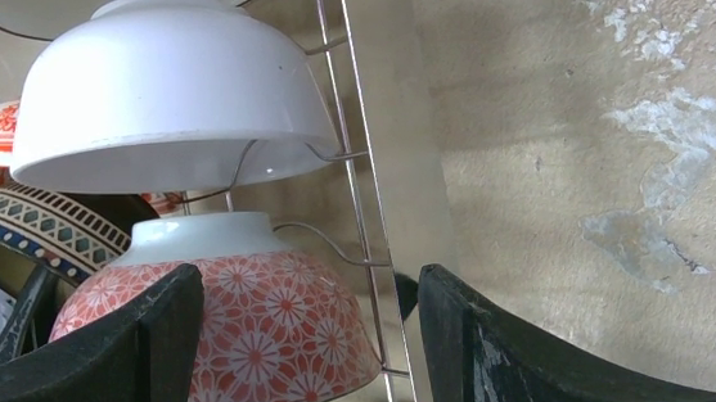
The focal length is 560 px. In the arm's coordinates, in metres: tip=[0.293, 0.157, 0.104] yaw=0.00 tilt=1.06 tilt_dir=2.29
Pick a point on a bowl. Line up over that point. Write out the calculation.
Bowl: pixel (171, 85)
Going straight down, the gripper lands at: (499, 229)
Error right in the picture ≈ -0.043 m
Error up in the picture ≈ 0.050 m
Picture right, in the arm's axes = (cos(yaw), sin(yaw)) = (cos(0.00), sin(0.00)) = (1.000, 0.000)
Picture up, in the arm's axes = (-sin(yaw), cos(yaw)) = (0.000, 1.000)
Move = error right × picture right + error up × picture up = -0.043 × (1.000, 0.000) + 0.050 × (0.000, 1.000) = (-0.043, 0.050) m
New position = tip + move = (0.293, 0.157) + (-0.043, 0.050) = (0.250, 0.207) m
Length of the move = √((-0.043)² + 0.050²) = 0.066 m
Lined up already (within 0.02 m)? 0.066 ≥ 0.02, so no
